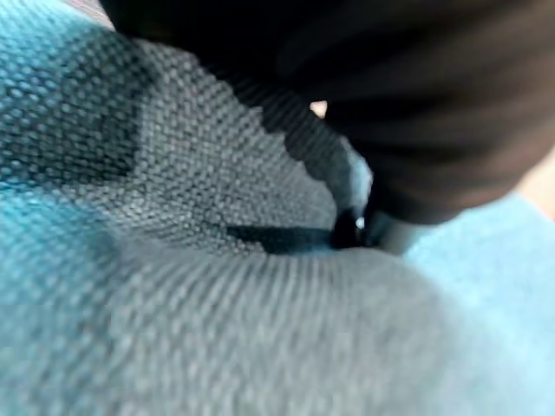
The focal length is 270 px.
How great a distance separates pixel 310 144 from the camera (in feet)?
0.28

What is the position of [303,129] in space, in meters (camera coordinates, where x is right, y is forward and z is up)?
(0.006, 0.081, 0.028)

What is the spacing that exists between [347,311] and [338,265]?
0.01 metres

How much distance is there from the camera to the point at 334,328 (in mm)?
64

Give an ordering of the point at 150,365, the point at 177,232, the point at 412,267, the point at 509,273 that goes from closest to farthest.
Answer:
the point at 150,365 < the point at 177,232 < the point at 412,267 < the point at 509,273

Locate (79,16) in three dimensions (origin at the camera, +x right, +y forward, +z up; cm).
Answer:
(-4.7, 6.2, 4.8)

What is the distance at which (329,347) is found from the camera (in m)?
0.06

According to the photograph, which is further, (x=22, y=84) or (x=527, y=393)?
(x=527, y=393)

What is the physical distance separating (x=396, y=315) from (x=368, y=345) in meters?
0.01

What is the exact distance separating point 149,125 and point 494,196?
0.08 meters

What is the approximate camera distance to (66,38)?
6.0 centimetres

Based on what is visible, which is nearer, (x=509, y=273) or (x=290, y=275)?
(x=290, y=275)

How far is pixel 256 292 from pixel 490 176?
5.6cm

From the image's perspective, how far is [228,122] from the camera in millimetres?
74

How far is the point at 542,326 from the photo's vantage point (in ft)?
0.41

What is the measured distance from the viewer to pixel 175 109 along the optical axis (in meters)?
0.07

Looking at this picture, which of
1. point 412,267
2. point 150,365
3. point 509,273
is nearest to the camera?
point 150,365

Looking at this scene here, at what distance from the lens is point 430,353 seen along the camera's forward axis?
7.2 cm

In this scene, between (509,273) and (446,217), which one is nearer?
(446,217)

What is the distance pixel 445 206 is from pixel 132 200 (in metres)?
0.08

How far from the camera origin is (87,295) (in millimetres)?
50

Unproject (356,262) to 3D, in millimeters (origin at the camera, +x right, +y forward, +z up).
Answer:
(22, 83, -12)

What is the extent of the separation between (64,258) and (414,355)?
0.270ft
